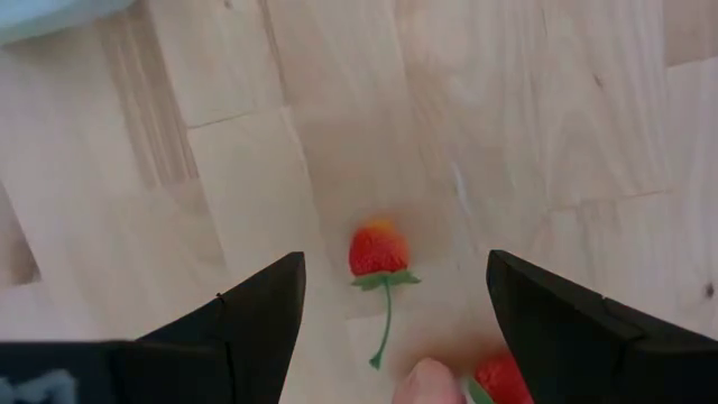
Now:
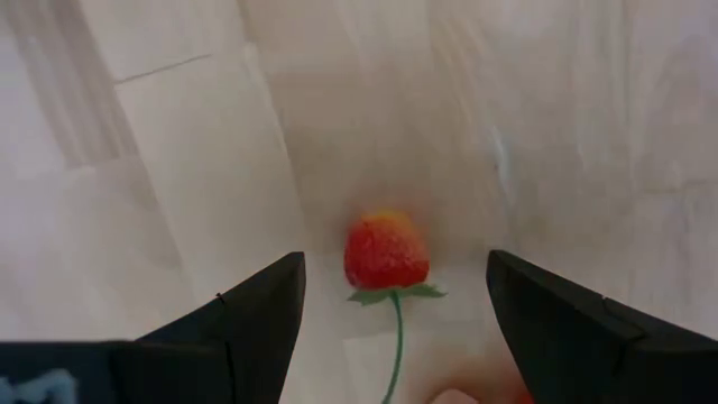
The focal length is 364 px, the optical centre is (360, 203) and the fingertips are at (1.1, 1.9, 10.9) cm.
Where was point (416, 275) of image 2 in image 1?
[400, 263]
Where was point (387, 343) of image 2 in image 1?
[379, 321]
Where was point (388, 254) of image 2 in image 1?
[380, 251]
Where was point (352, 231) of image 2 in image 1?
[355, 235]
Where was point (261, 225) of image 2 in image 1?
[288, 231]
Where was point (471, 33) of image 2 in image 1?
[436, 98]
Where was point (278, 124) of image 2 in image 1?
[304, 158]
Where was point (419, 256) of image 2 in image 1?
[401, 250]
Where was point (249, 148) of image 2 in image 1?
[282, 175]
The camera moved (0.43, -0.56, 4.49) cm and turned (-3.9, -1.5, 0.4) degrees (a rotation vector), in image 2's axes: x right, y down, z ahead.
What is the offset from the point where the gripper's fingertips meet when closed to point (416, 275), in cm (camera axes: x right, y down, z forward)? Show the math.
In image 1: (400, 263)
Lens distortion: small
Corrected for the turn = (400, 263) rotated by (3.9, 1.5, -0.4) degrees = (410, 238)
Disparity in y = 238 - 275 = -37 px
Pixels from centre = 238 - 203 = 35 px
Depth = (focal length * move down - pixels from centre * move ahead) / disparity = (364 * (-0.56) - 35 * 4.49) / (-37) = (-203.84 - 157.15) / (-37) = -360.99 / (-37) = 9.8 cm
Right of the camera = (x - centre x) * depth / focal length = (416 - 360) * 9.8 / 364 = 1.5 cm
Down from the camera = (y - centre y) * depth / focal length = (275 - 203) * 9.8 / 364 = 1.9 cm
From the fingertips = (right, down, depth) - fingertips = (1.5, 1.9, 9.8) - (1.1, 1.9, 10.9) = (0.4, 0.0, -1.1) cm
Is that point where the fingertips would close? yes
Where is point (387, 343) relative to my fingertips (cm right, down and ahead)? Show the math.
In image 1: (379, 321)
Lens distortion: small
Corrected for the turn = (379, 321) rotated by (3.9, 1.5, -0.4) degrees = (389, 294)
Disparity in y = 294 - 343 = -49 px
Pixels from centre = 294 - 203 = 91 px
Depth = (focal length * move down - pixels from centre * move ahead) / disparity = (364 * (-0.56) - 91 * 4.49) / (-49) = (-203.84 - 408.59) / (-49) = -612.43 / (-49) = 12.5 cm
Right of the camera = (x - centre x) * depth / focal length = (387 - 360) * 12.5 / 364 = 0.9 cm
Down from the camera = (y - centre y) * depth / focal length = (343 - 203) * 12.5 / 364 = 4.8 cm
From the fingertips = (right, down, depth) - fingertips = (0.9, 4.8, 12.5) - (1.1, 1.9, 10.9) = (-0.2, 2.9, 1.6) cm
Is that point where the fingertips would close? no
